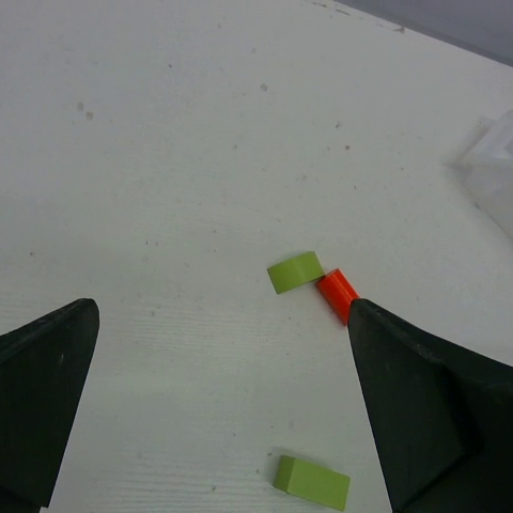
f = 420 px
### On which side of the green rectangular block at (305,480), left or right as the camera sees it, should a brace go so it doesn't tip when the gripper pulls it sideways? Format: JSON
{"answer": "left"}

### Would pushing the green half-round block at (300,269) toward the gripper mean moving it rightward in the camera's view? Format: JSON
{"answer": "no"}

